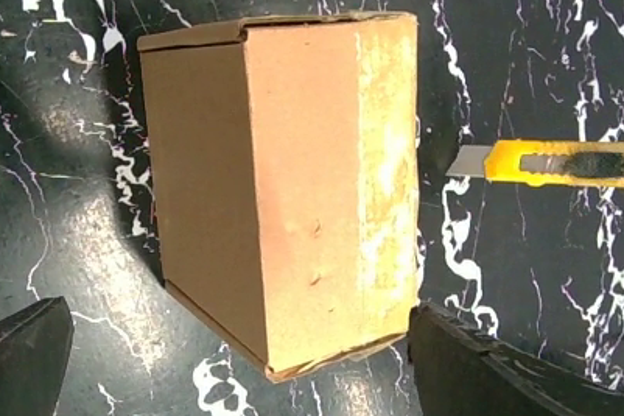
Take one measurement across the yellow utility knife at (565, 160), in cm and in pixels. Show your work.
Physical span ≈ 2.2 cm
Edges: (565, 143), (565, 185)
Span in the image = 185 - 143 = 42 px
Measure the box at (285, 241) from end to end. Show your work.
Physical span ≈ 11.3 cm
Edges: (277, 17), (290, 376)
Span in the image = √((290 - 277)² + (376 - 17)²) = 359 px
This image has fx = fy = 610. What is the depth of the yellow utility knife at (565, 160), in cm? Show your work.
Distance = focal length × physical span / span in the image = 610 × 2.2 / 42 = 32.0 cm
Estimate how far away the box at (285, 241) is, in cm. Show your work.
Distance = focal length × physical span / span in the image = 610 × 11.3 / 359 = 19.2 cm
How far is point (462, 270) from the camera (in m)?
0.37
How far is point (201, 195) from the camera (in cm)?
22.0
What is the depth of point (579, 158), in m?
0.30
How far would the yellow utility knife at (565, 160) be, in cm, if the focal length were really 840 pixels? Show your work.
Distance = focal length × physical span / span in the image = 840 × 2.2 / 42 = 44.0 cm
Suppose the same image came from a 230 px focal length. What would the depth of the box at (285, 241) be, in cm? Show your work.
Distance = focal length × physical span / span in the image = 230 × 11.3 / 359 = 7.2 cm
